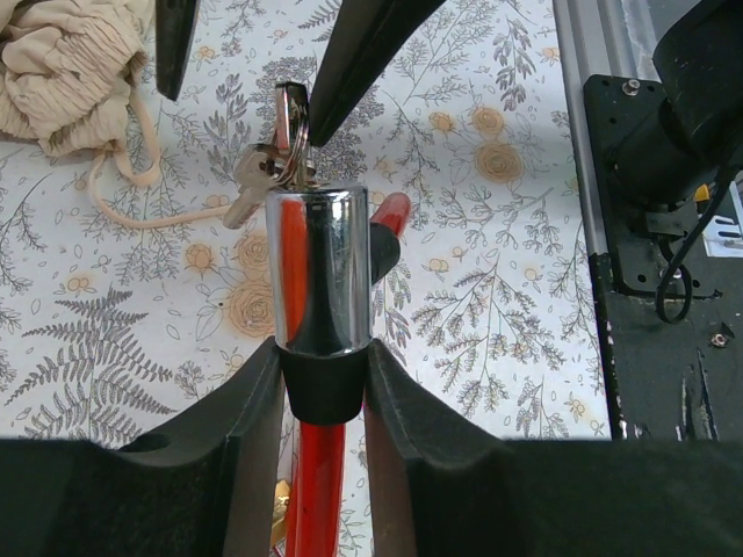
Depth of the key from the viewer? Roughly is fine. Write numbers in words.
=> One hundred twenty millimetres.
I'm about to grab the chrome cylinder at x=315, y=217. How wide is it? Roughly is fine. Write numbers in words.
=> Twenty-three millimetres.
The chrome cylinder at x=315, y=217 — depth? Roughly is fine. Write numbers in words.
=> One hundred nine millimetres.
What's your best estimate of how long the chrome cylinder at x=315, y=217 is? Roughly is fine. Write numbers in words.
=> Forty millimetres.
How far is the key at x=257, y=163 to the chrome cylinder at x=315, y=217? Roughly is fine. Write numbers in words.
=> Twenty-three millimetres.
